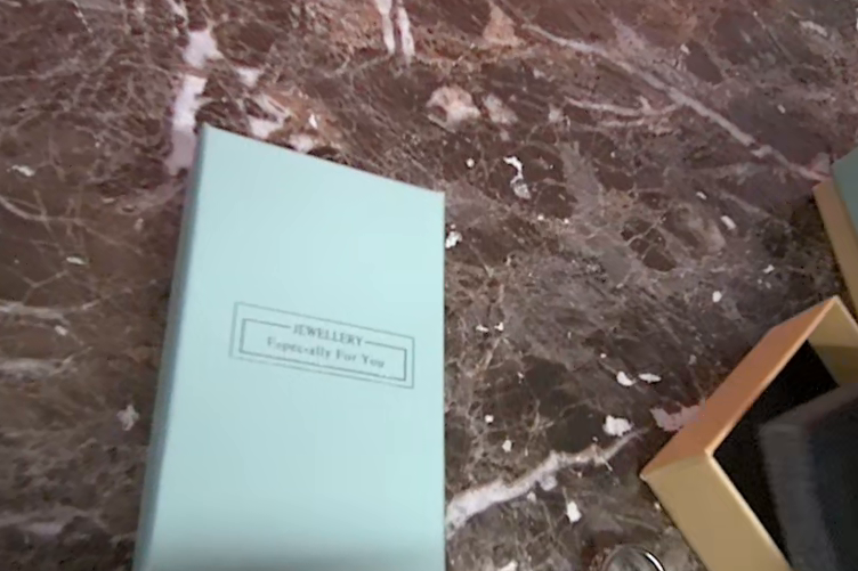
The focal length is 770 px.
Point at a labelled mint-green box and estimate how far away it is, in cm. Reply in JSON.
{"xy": [288, 377], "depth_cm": 13.7}
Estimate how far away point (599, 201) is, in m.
0.229
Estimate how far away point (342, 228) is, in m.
0.153
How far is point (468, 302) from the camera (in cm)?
19.6
